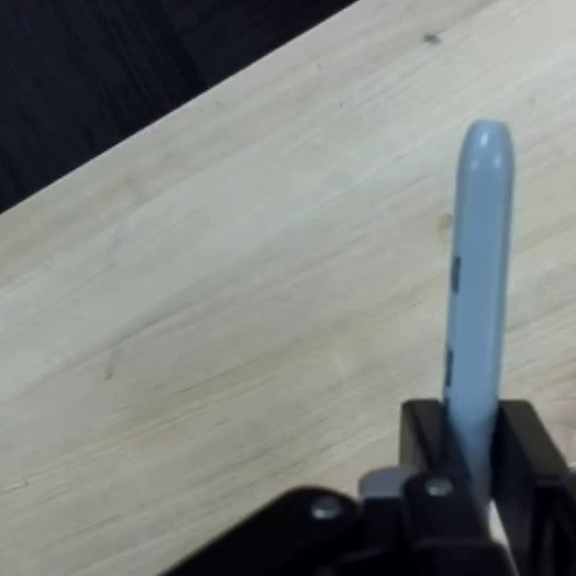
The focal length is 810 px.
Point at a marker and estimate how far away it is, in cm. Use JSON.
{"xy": [480, 264], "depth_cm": 15.5}
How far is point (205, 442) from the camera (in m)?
0.334
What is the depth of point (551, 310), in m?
0.309
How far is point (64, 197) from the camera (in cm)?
31.8
